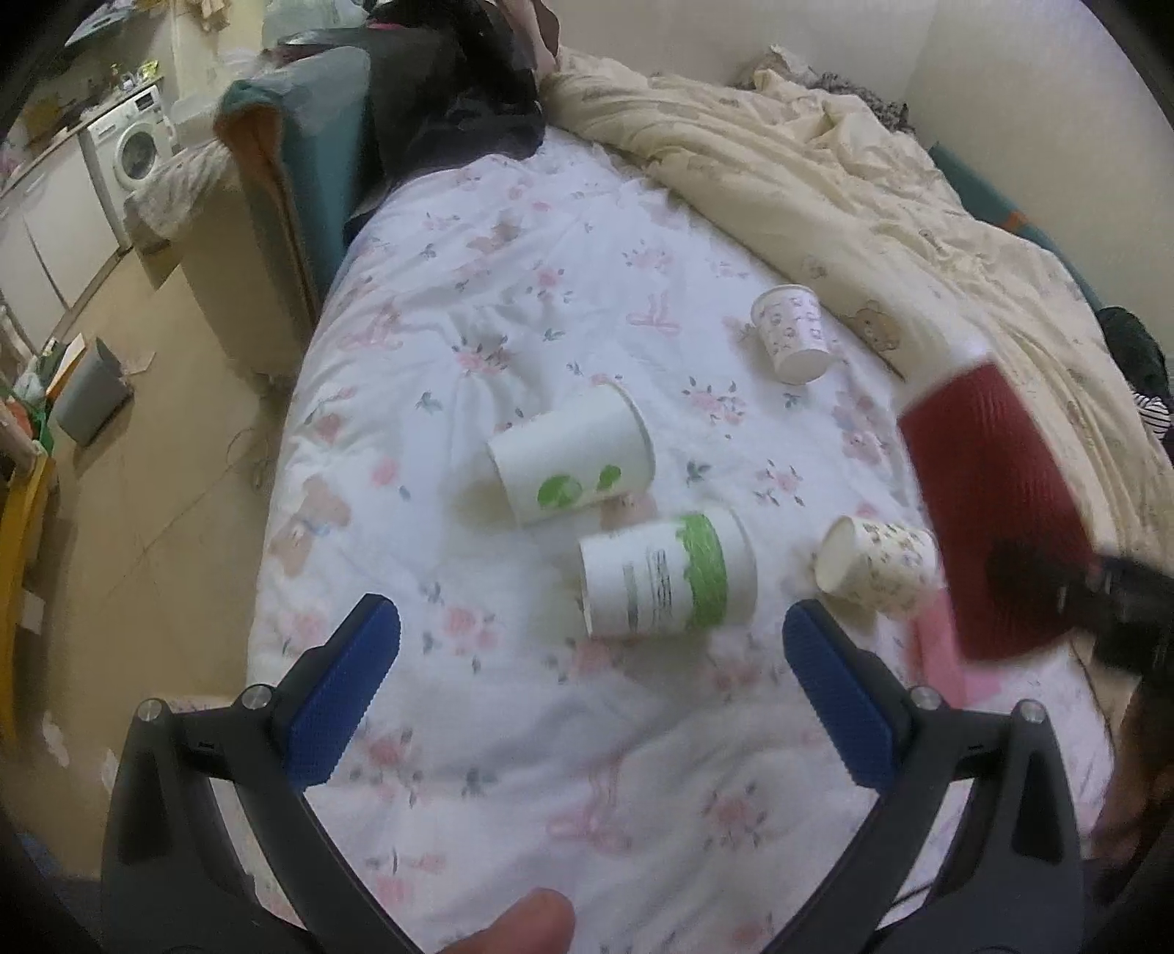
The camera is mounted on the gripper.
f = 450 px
In the photo, is the leaf-print cup located at (568, 464) further right or further left than the pink box located at (947, 660)? Answer in JSON. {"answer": "left"}
can you tell me if the leaf-print cup located at (568, 464) is down or up from the pink box located at (947, 660) in the picture? Answer in JSON. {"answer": "up"}
is a 10 centimeters opening between the fingers too small for the leaf-print cup located at (568, 464)? Answer in JSON. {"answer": false}
For grasp planning: is the width of the green-banded cup located at (664, 574) less than 10 centimeters? Answer in JSON. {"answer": true}
Direction check: does moving the small patterned cup located at (877, 564) to the green-banded cup located at (664, 574) mean going left or right in the image? Answer in JSON. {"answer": "left"}
